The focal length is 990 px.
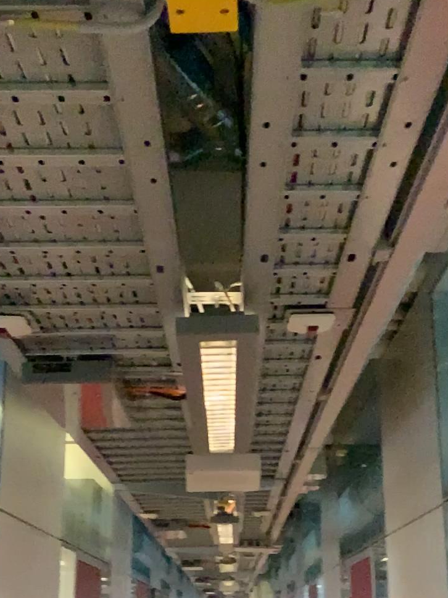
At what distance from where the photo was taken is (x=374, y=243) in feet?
4.99

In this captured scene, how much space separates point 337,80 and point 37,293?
31.7 inches

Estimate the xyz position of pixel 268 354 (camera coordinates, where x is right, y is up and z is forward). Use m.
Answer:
(0.10, -0.12, 2.20)

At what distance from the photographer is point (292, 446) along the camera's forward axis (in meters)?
3.12

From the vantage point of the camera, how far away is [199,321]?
72.1 inches

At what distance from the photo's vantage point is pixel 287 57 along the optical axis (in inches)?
41.3

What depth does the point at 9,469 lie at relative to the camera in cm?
343

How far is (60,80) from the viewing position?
1097 mm

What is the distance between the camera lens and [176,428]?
2904 millimetres

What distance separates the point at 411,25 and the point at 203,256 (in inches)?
104

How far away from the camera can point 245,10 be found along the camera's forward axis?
3.37ft

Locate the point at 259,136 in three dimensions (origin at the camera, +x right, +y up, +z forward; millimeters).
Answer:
(44, 198, 1215)

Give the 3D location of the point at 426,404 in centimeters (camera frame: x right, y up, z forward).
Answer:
(74, -39, 356)

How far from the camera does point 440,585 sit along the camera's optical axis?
344 cm
